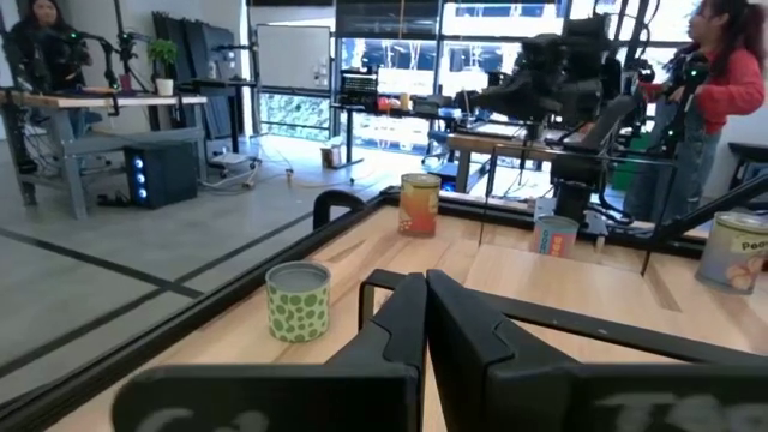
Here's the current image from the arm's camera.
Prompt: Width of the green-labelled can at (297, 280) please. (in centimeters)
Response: 5.7 cm

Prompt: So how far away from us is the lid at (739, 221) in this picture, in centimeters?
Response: 53.0 cm

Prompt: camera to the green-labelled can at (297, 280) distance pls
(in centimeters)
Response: 39.1 cm

